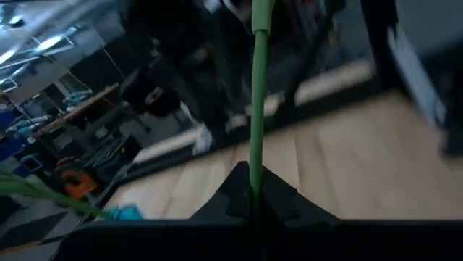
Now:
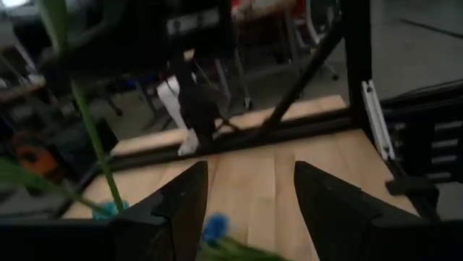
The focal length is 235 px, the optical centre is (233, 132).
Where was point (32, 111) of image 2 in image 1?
[72, 139]
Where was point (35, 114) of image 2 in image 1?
[74, 141]
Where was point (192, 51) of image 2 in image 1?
moved
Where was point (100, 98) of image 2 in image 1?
[129, 118]
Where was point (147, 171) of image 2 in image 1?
[165, 175]
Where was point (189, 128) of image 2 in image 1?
[201, 124]
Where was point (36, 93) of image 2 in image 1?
[74, 123]
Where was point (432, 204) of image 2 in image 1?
out of view
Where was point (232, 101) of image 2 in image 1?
hidden
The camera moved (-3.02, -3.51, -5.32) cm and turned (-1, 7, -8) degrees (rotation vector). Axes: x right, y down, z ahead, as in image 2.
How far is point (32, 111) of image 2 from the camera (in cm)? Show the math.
Match in image 1: (72, 139)
Lens distortion: small
Without the rotation = (72, 139) rotated by (1, -7, 8) degrees = (27, 109)
Parallax in x = 27 − 32 = -5 px, too small to triangulate
Estimated depth ≈ 288.2 cm
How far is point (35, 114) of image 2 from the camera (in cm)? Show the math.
Match in image 1: (74, 141)
Lens distortion: small
Without the rotation = (74, 141) rotated by (1, -7, 8) degrees = (29, 111)
Parallax in x = 29 − 35 = -6 px, too small to triangulate
Estimated depth ≈ 289.8 cm
